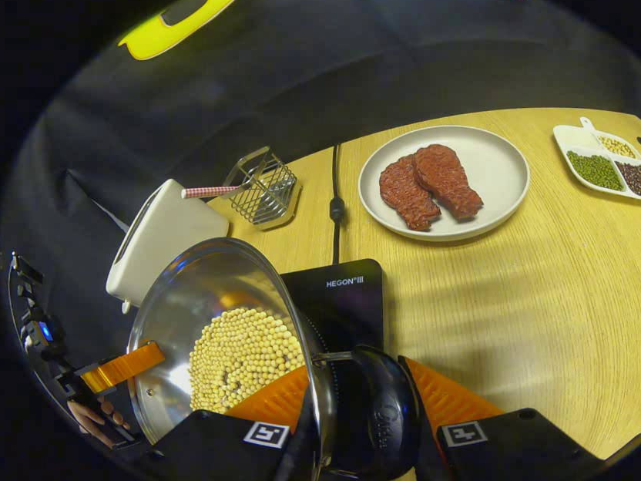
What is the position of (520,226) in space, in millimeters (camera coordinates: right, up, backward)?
(198, 21, -189)

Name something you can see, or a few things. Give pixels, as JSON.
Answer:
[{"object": "divided dish", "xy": [609, 163]}]

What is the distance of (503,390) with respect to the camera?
119 millimetres

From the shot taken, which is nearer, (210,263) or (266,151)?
(210,263)

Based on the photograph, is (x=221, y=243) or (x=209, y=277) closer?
(x=221, y=243)

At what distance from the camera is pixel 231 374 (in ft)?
0.597

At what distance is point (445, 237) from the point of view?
8.04 inches

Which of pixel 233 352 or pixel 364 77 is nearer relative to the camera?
pixel 233 352

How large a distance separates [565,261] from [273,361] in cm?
27.9

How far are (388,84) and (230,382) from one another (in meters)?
0.507

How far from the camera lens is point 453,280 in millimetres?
201

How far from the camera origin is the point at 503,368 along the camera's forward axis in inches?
5.16

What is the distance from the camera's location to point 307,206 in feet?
1.237

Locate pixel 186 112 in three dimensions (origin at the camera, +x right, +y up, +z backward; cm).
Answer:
(-30.3, 31.1, -40.9)

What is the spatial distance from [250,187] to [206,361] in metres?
0.247

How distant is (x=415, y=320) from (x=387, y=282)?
5.4cm

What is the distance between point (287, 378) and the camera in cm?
10.6

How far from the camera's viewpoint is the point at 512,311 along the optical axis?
0.153 m
